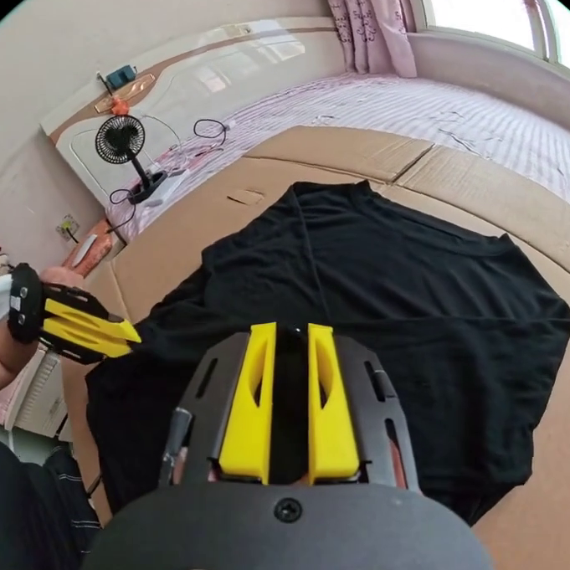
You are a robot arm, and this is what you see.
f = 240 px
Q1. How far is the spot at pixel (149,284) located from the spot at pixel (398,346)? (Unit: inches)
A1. 18.9

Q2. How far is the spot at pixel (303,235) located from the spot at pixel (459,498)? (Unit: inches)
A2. 15.8

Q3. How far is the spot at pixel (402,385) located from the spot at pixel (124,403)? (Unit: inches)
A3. 15.4

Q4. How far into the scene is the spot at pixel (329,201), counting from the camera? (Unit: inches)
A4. 17.3

